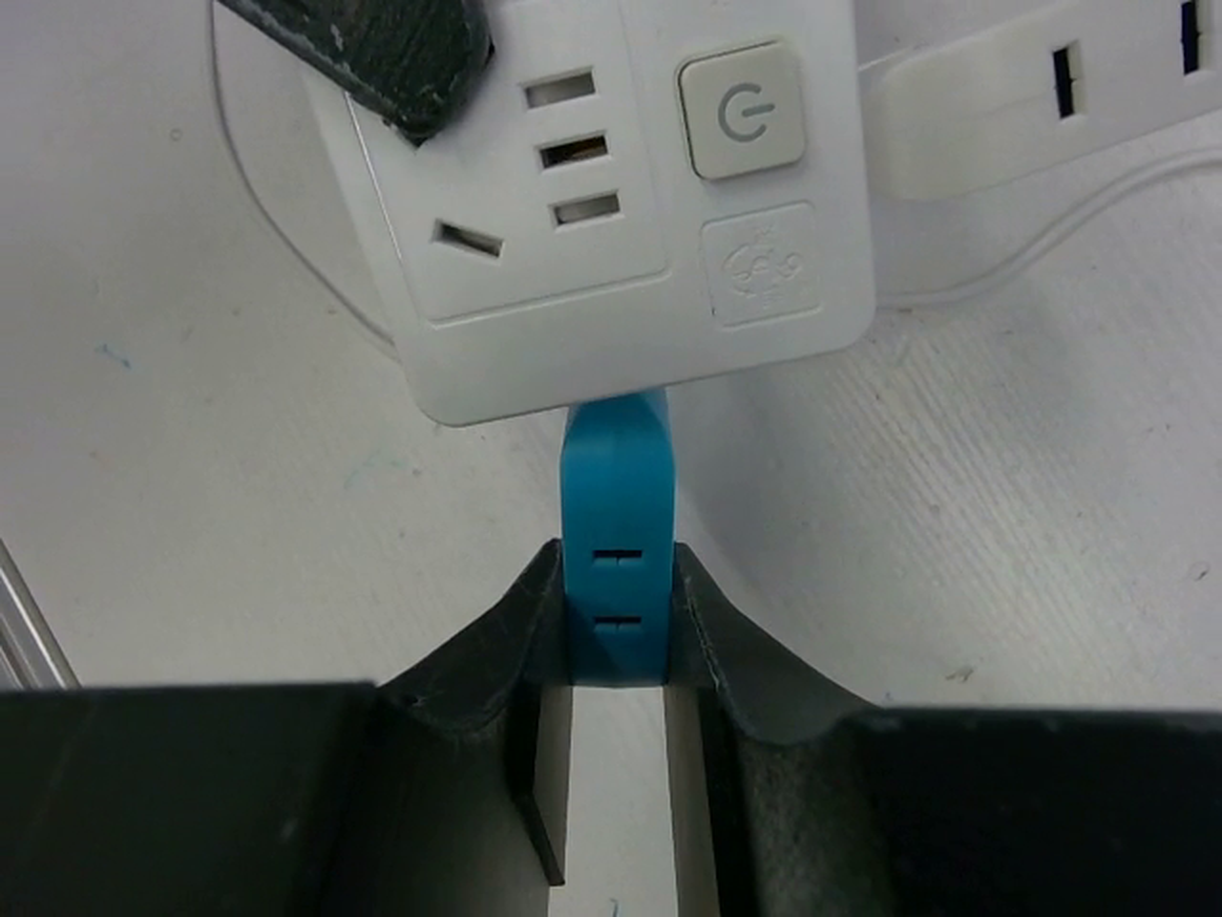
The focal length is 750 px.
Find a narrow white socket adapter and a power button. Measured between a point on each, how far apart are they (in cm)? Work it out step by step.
Narrow white socket adapter: at (638, 214), depth ~ 8.3 cm
Power button: at (739, 94), depth ~ 7.7 cm
Difference across the image ~ 1.5 cm
Depth difference = 8.3 - 7.7 = 0.6 cm
Total distance = sqrt(difference across the image**2 + depth difference**2) = sqrt(1.5**2 + 0.6**2) = 1.6 cm
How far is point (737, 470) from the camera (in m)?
0.22
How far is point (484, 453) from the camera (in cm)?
23.4
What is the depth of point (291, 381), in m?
0.25
